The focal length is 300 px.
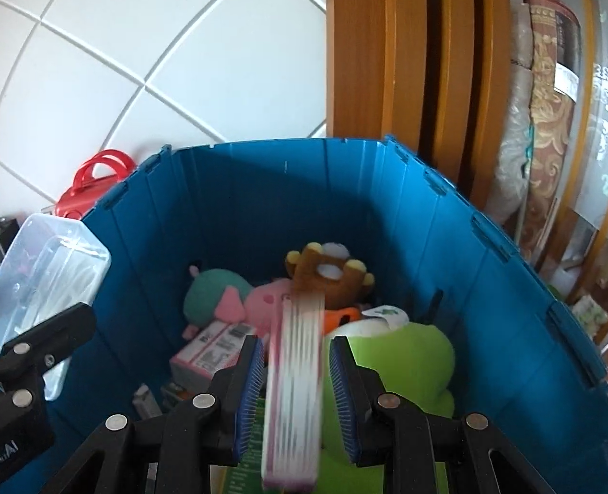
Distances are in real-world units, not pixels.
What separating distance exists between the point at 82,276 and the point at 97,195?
0.534 meters

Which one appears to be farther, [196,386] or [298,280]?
[298,280]

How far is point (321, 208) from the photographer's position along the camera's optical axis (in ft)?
1.807

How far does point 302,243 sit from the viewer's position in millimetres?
585

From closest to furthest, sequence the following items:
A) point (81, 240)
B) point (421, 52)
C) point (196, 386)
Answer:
point (81, 240)
point (196, 386)
point (421, 52)

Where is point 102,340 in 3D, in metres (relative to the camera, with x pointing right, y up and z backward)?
(-0.207, -0.093, -0.242)

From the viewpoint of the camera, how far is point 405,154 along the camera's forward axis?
395mm

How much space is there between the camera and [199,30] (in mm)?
522

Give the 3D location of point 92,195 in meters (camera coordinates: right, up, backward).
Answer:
(-0.462, 0.121, -0.522)

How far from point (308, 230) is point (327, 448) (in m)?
0.420

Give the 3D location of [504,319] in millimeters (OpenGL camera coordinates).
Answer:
(153, -52, -182)

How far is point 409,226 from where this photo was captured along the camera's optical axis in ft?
1.216

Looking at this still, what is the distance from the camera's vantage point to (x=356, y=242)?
58.4 cm

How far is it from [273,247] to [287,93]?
15.17 inches

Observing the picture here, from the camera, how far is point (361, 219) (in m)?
0.563

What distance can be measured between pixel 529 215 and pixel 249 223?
0.879 meters

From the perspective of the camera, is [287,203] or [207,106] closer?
[287,203]

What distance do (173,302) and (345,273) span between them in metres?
0.265

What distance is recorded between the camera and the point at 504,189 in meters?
0.723

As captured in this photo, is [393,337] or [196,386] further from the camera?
[196,386]

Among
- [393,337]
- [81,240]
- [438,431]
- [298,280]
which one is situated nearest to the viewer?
[438,431]

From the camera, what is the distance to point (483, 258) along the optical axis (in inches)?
8.55

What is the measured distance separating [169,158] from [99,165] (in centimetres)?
30.9
